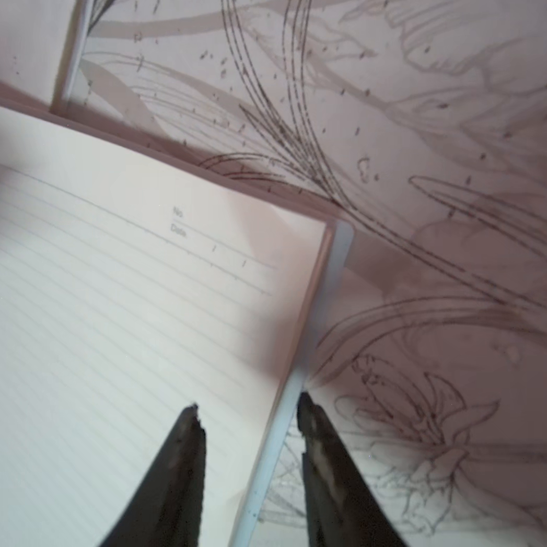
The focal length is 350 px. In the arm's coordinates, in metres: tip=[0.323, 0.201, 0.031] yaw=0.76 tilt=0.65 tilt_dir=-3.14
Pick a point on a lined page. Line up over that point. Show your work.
Lined page: at (142, 276)
Going straight down, the gripper lands at: (279, 399)
Gap right in the image ~ -0.052 m
Gap up in the image ~ 0.033 m
Image right, in the arm's axes = (cos(yaw), sin(yaw)) = (cos(0.76), sin(0.76)) = (0.725, 0.689)
Image up, in the arm's axes = (-sin(yaw), cos(yaw)) = (-0.689, 0.725)
Move = gap right * image right + gap up * image up = -0.052 * (0.725, 0.689) + 0.033 * (-0.689, 0.725) = (-0.060, -0.012) m
Target = tip + move = (0.323, 0.201) + (-0.060, -0.012) = (0.263, 0.189) m
Length of the move = sqrt((-0.060)**2 + (-0.012)**2) = 0.061 m
Lined up before the move (within 0.02 m)? 0.061 >= 0.02, so no
